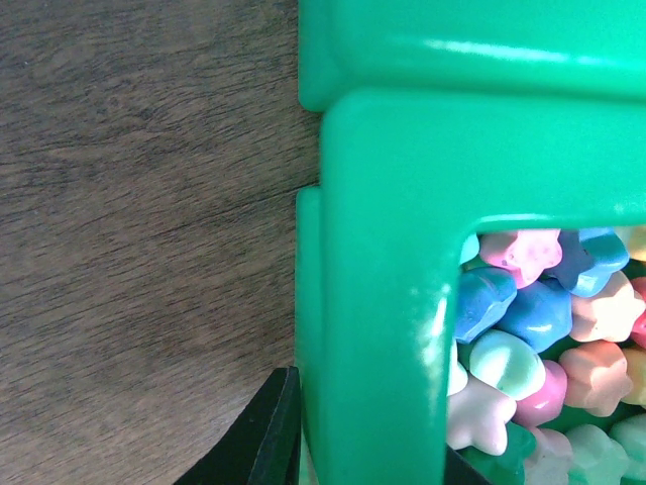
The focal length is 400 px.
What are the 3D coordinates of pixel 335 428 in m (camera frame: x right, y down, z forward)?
(0.001, 0.025, 0.054)

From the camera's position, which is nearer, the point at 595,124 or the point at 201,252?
the point at 595,124

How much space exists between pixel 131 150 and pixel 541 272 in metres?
0.111

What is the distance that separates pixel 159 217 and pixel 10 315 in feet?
0.138

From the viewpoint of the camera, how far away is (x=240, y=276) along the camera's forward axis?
10.6 cm

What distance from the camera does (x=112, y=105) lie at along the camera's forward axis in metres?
0.092

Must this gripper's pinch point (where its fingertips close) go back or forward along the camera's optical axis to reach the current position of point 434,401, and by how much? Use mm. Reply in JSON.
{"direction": "back", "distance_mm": 42}

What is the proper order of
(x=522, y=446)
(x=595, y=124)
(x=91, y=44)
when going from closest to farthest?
(x=595, y=124) → (x=91, y=44) → (x=522, y=446)

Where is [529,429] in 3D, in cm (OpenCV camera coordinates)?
(6.2, 5.6, 12.0)

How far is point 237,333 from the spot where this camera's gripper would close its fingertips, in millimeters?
30

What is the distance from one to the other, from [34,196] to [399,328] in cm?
9.0

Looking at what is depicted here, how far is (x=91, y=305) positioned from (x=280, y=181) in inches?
2.24

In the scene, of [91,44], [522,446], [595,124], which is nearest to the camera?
[595,124]

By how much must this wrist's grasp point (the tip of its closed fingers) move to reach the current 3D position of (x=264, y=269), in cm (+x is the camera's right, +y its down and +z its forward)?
(-1.7, -2.8, 1.2)

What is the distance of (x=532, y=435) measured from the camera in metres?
0.117

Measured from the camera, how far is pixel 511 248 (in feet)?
0.337

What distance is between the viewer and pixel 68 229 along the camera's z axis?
9.4 cm

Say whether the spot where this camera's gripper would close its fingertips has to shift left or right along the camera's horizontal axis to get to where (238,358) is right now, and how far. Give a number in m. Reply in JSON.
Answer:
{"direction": "left", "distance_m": 0.025}

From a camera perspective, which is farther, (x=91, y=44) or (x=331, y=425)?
(x=91, y=44)

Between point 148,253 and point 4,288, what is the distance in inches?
1.32

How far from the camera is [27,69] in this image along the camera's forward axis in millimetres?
87

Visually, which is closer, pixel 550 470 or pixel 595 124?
pixel 595 124

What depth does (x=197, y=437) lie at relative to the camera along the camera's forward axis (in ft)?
0.362

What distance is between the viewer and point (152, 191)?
9.7cm

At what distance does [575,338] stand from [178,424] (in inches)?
4.71

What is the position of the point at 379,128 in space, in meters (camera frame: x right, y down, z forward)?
(0.006, -0.014, 0.047)

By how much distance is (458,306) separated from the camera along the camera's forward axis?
103 millimetres
